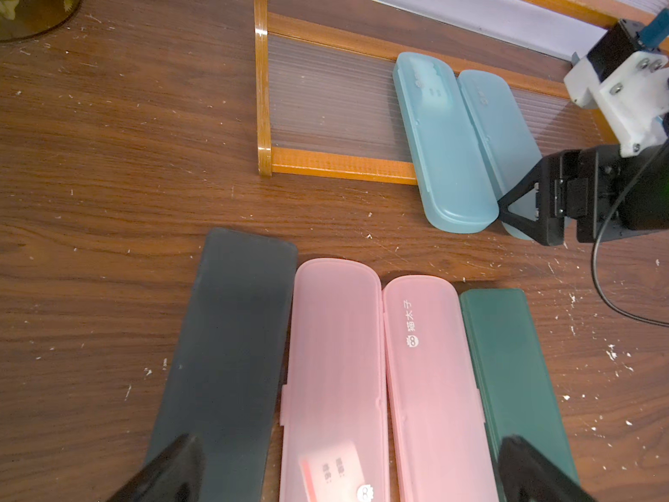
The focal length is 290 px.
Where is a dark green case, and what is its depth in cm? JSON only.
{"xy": [509, 355], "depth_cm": 25.6}
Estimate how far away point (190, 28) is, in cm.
31.2
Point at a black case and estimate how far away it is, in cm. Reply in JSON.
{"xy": [233, 346], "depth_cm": 19.5}
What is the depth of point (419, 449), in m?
0.213
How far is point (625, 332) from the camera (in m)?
0.347
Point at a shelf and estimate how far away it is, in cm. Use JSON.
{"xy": [339, 167], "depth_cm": 27.6}
